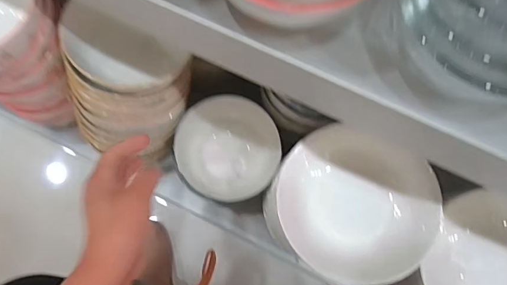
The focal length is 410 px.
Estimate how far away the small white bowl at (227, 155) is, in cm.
60.7
